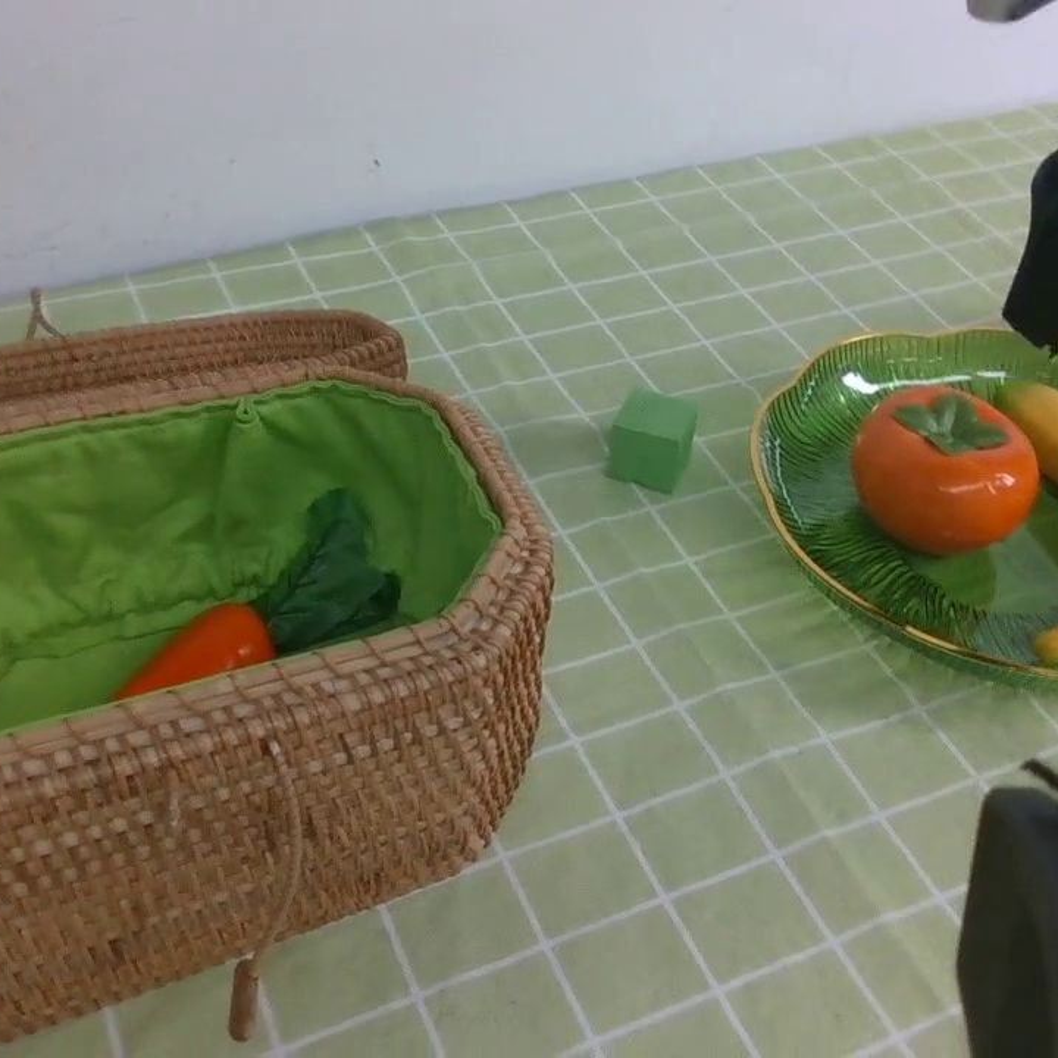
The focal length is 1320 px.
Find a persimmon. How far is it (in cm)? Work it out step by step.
Pixel: (944, 460)
Opposite edges: (867, 415), (1017, 528)
Size in the image = √((1017 - 867)² + (528 - 415)²) = 188 px
Actual size ≈ 8.1 cm
Depth = focal length × actual size / size in the image = 1320 × 8.1 / 188 = 56.9 cm
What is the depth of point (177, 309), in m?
0.738
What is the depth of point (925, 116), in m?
0.955
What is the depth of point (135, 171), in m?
0.738
